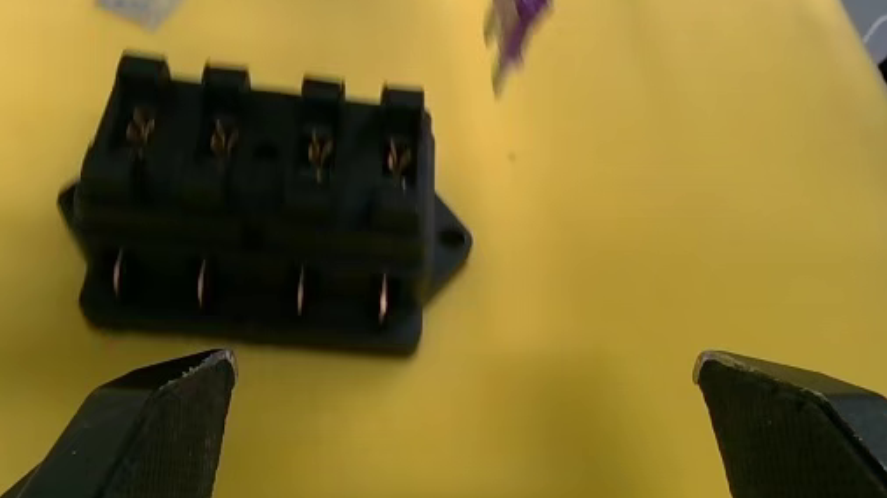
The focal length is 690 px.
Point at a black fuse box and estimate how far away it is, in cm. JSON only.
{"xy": [239, 211], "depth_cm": 12.2}
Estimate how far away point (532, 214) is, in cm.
16.2
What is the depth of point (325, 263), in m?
0.129
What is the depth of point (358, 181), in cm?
12.7
